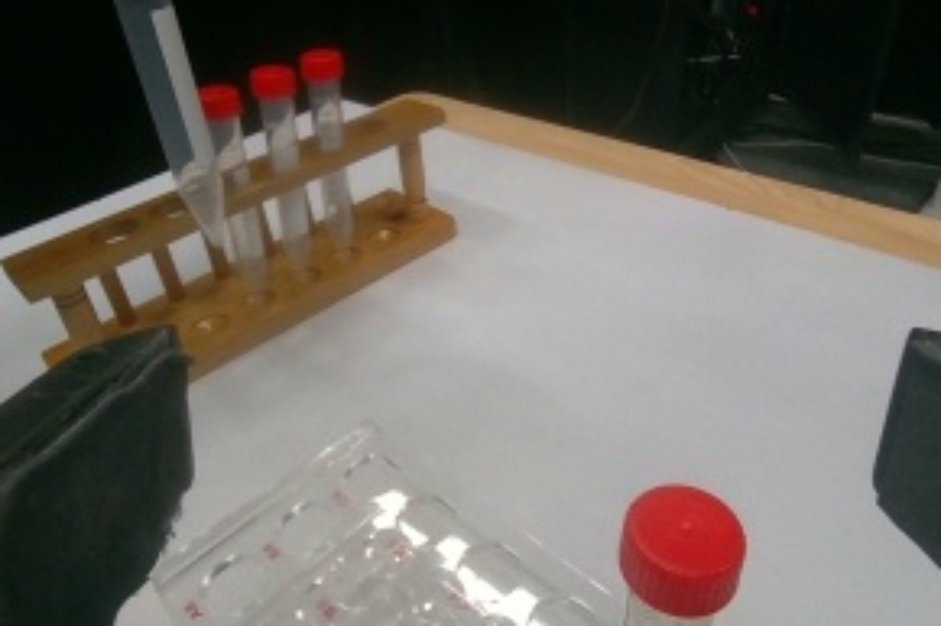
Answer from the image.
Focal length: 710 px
Question: Drawing a vertical divider line midway between the red screw cap located at <683, 549> and the test tube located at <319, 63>, which side of it is the test tube on, right or left?
A. right
B. left
Answer: B

Question: If the test tube were packed so it is in the same image column as the red screw cap located at <683, 549>, would that mean pushing it right?
A. yes
B. no
Answer: A

Question: If this photo were placed immediately to the left of another photo, would the wooden rack located at <228, 322> be closer to the join than to this photo's outer edge?
A. no
B. yes
Answer: A

Question: Moving straight at a fixed speed, which of the test tube or the red screw cap located at <683, 549> would take the camera more seconds to touch?
A. the red screw cap
B. the test tube
Answer: B

